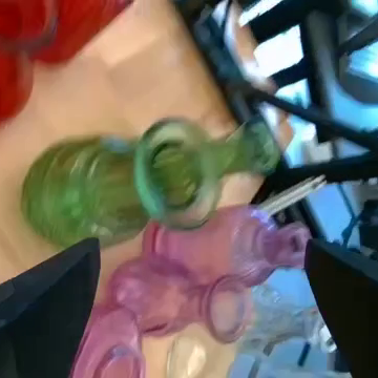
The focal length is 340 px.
Looking at this frame, how far are the fingertips from the green vases at (93, 194)?
Roughly 3.2 in
